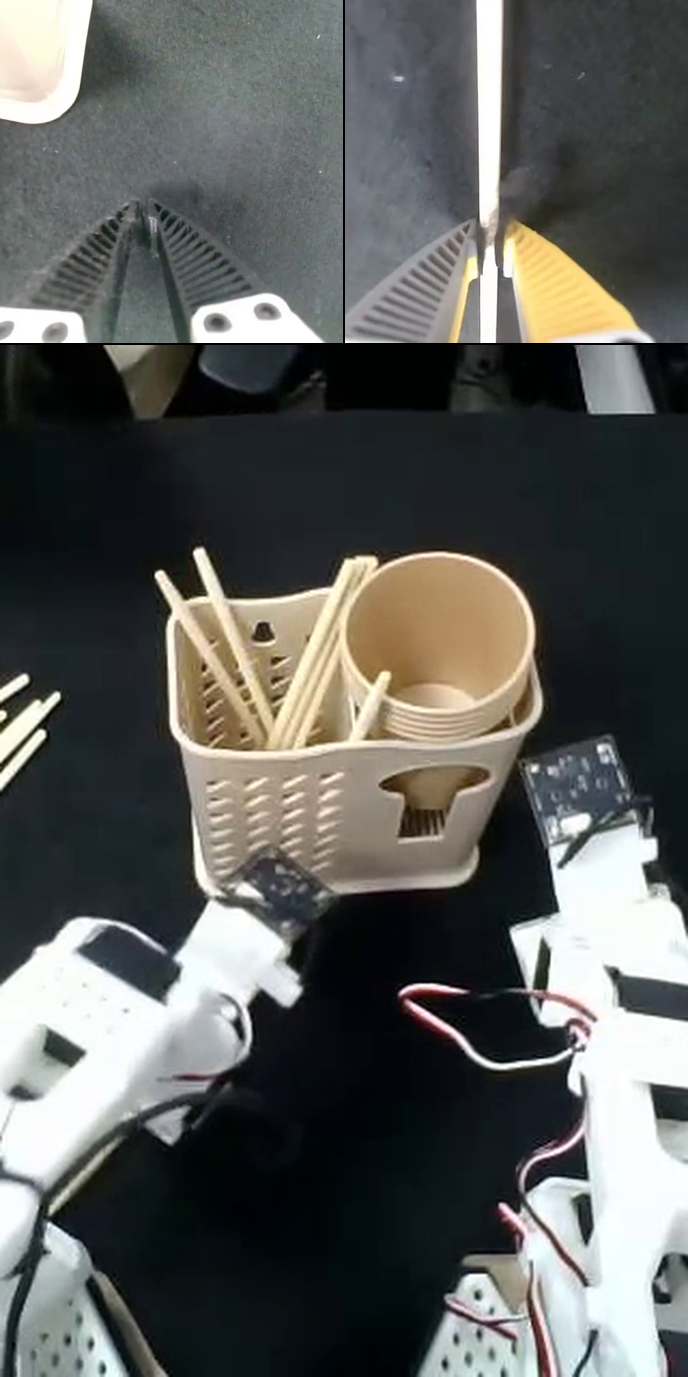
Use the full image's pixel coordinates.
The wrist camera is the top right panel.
hey which is further back, the spot at pixel <513, 34> or the spot at pixel <640, 305> -> the spot at pixel <640, 305>
hey which is further back, the spot at pixel <586, 211> or the chopstick at <489, 97> -> the spot at pixel <586, 211>
hey which is further back, the spot at pixel <455, 140> or the spot at pixel <522, 294> -> the spot at pixel <455, 140>
